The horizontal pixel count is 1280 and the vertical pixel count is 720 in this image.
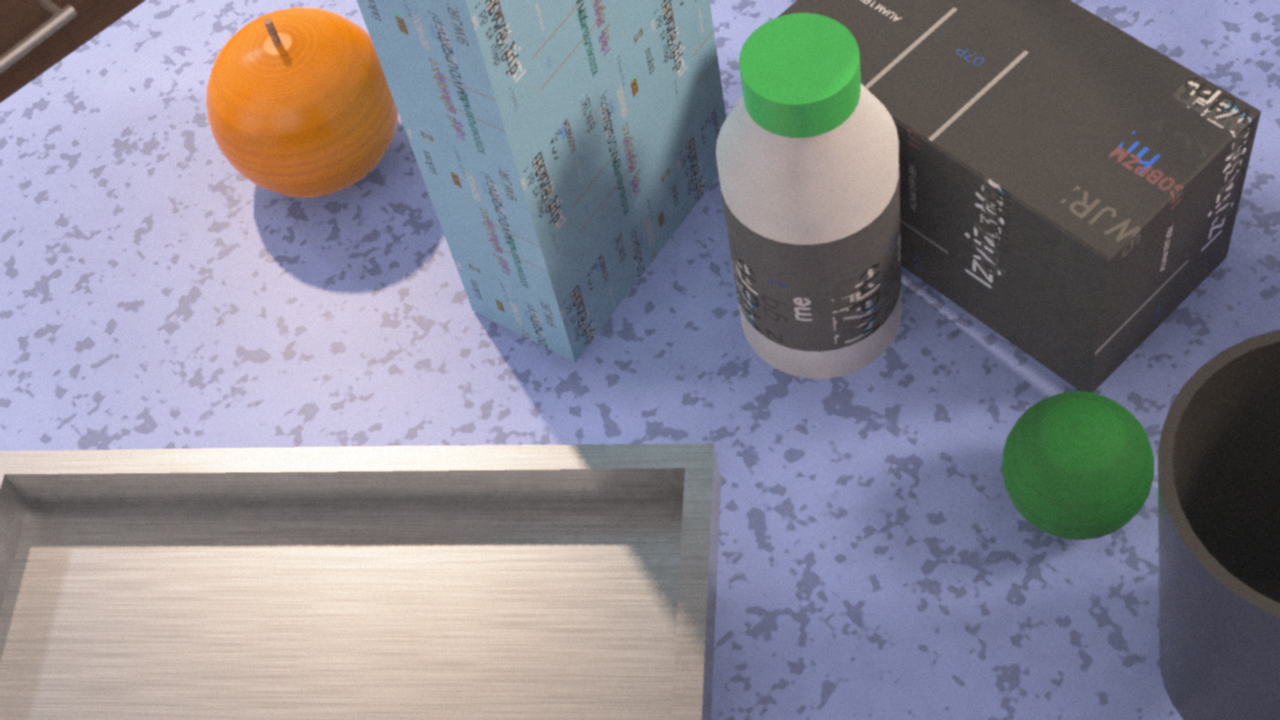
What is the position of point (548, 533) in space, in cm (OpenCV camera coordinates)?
(-2.6, 4.9, 52.1)

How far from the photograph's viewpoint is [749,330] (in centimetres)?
54.0

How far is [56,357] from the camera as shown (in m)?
0.581

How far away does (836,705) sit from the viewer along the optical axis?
485mm

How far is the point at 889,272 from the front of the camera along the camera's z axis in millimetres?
512

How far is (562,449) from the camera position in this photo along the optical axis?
51.4cm

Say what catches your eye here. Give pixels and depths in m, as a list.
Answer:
- bottle [811,201]: 0.471 m
- box [1051,169]: 0.484 m

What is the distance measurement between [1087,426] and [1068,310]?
0.129 feet

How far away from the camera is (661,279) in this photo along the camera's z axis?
0.566 metres

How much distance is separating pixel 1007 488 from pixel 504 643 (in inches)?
5.63

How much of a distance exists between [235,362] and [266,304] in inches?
0.88

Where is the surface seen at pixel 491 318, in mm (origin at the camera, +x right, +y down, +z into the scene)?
(-46, -13, 564)

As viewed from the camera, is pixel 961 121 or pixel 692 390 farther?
pixel 692 390

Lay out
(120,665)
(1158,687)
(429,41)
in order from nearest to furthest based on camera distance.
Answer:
(429,41)
(1158,687)
(120,665)

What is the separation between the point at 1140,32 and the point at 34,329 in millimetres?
369

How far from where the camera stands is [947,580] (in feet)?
1.641

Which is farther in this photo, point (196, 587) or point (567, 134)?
point (196, 587)

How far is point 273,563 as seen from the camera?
0.527 metres
